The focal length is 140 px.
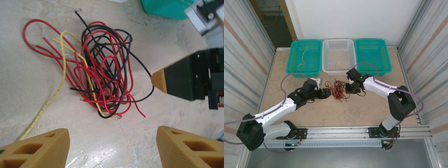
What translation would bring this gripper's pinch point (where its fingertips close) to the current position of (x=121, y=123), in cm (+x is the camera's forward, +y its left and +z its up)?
(15.8, -1.9, -4.1)

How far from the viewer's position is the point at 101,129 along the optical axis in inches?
9.00

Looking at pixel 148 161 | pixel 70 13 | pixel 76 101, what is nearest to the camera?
pixel 76 101

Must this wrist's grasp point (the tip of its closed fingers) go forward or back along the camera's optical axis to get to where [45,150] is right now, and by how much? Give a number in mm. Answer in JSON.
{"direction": "back", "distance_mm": 30}

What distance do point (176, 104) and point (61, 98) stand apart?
293 mm

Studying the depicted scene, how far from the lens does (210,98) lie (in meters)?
0.153

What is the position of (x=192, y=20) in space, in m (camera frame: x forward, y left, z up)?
(0.167, -0.101, 0.077)

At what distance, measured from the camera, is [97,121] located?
0.744 ft

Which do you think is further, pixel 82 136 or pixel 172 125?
pixel 172 125

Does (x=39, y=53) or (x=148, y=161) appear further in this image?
(x=148, y=161)

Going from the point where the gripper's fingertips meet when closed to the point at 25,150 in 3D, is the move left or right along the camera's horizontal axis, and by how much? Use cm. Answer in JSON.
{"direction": "left", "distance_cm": 4.6}

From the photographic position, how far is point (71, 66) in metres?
0.221

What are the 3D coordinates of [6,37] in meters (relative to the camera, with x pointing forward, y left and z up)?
(0.180, 0.138, 0.061)

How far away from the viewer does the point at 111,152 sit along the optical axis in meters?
0.230

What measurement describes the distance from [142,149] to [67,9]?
0.294 meters

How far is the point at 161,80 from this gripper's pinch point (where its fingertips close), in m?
0.132

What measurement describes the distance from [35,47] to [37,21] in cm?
4.2

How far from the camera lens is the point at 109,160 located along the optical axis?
224 mm

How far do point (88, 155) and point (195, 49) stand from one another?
49.5cm

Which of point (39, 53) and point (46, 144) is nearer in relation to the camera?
point (46, 144)

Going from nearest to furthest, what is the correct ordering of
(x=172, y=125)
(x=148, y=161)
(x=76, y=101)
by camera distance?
1. (x=76, y=101)
2. (x=148, y=161)
3. (x=172, y=125)

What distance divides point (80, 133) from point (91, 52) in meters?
0.137

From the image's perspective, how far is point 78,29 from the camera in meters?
0.241

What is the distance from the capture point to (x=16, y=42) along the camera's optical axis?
184mm

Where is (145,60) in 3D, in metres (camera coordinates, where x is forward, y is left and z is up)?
(0.323, -0.082, 0.052)

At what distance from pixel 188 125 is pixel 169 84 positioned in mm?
248

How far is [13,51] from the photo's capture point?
0.181 meters
